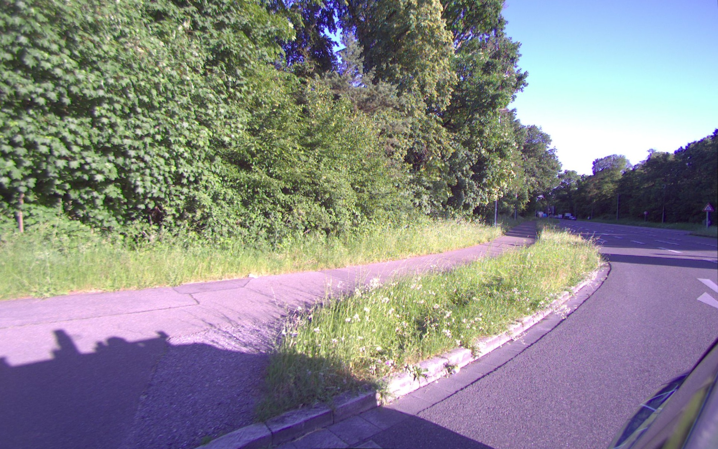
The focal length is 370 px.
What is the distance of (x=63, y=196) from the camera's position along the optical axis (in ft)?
27.4

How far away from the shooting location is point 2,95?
6.05 meters

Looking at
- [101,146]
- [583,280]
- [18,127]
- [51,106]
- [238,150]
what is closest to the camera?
[18,127]

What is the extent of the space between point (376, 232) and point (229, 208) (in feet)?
16.3

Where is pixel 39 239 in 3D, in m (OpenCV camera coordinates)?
(-6.89, 0.40, 8.12)

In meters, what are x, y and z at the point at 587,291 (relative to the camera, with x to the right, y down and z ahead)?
(4.96, 1.46, 7.91)

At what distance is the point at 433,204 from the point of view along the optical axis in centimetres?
1906

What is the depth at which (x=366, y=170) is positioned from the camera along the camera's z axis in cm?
1337

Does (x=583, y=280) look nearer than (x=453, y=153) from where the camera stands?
Yes

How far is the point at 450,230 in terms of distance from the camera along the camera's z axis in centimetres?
1688

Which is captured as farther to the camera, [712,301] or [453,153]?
[453,153]

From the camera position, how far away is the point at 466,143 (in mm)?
22399

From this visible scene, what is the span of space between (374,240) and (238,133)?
16.0ft

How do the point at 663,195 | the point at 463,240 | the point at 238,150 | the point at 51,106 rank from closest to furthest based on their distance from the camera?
the point at 51,106, the point at 238,150, the point at 463,240, the point at 663,195

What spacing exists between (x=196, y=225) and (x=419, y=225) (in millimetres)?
9498

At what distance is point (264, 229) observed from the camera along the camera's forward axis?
967cm

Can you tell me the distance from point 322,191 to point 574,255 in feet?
23.0

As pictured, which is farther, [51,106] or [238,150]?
[238,150]

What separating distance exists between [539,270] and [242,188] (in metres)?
7.26

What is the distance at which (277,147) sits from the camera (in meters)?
10.3

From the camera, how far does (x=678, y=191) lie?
76.5m

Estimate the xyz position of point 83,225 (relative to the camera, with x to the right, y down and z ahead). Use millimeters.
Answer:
(-5617, 100, 7701)

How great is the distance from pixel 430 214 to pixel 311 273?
9.91 m
